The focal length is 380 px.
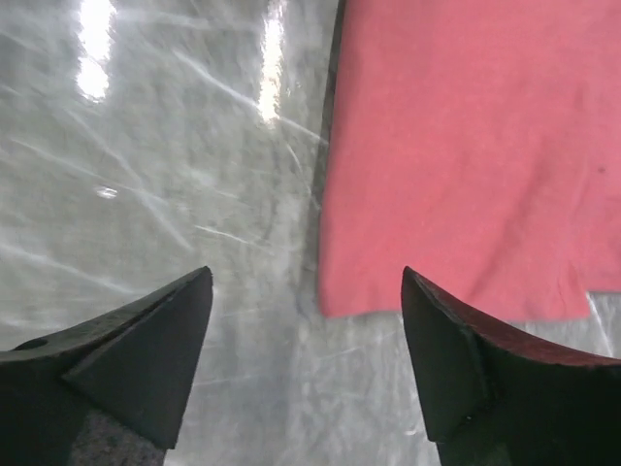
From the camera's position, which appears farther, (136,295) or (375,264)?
(375,264)

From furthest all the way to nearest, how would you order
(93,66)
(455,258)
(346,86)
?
(455,258)
(346,86)
(93,66)

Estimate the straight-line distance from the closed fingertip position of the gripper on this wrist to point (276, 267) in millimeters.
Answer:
89

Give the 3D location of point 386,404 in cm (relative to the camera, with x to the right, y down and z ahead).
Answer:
(4.9, 12.5, 27.3)

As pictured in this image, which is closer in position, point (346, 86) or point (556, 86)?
point (346, 86)

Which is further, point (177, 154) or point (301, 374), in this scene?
point (301, 374)

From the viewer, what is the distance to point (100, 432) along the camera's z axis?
7.5 cm

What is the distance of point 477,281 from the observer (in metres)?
0.272

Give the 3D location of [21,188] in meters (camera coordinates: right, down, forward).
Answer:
(-0.149, -0.021, 0.190)

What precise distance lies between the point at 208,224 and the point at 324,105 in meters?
0.100

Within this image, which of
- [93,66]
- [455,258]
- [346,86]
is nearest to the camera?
[93,66]

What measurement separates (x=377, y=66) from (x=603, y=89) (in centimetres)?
18.9

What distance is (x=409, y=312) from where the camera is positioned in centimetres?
13.2

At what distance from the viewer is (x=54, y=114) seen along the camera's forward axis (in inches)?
7.50

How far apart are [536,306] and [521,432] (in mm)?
263

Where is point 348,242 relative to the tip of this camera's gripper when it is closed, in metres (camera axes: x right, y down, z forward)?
(0.025, -0.011, 0.094)

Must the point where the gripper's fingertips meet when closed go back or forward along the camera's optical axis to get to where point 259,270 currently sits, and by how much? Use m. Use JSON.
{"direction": "forward", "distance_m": 0.083}

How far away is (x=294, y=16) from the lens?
220mm

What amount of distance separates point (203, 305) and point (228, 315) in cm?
9.7

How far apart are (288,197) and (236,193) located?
0.031 metres

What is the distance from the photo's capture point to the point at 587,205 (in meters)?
0.296

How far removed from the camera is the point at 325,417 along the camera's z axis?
0.852 feet

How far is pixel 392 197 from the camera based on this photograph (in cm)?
24.5

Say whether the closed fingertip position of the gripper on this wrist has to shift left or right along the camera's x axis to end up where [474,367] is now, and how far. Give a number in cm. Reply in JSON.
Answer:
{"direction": "right", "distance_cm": 3.7}

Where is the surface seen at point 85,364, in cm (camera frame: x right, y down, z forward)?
(-4.3, 2.5, 6.9)

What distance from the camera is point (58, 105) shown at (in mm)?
190

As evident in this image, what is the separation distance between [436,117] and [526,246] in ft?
0.389
